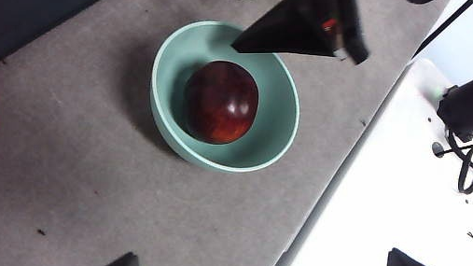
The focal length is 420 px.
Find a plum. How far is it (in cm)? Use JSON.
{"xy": [221, 91], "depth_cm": 31.0}
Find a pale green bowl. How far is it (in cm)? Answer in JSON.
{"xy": [198, 43], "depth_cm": 34.0}
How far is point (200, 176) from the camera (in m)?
0.350
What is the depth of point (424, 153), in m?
0.491
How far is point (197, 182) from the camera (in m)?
0.347
